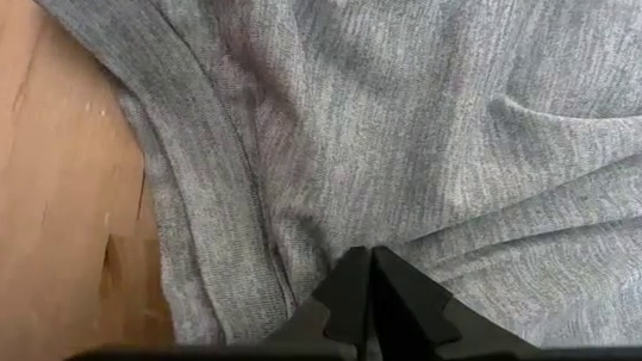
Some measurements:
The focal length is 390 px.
Q: How far into the scene is the point at (326, 201), counting from the camera?
A: 10.5cm
Q: Compute the depth of the point at (292, 247) in camera coordinates.
A: 10.5cm
Q: What distance separates the point at (76, 205) from the camera?
A: 10.7cm
Q: What's the depth of the point at (347, 243) in this frame?
A: 10.7cm
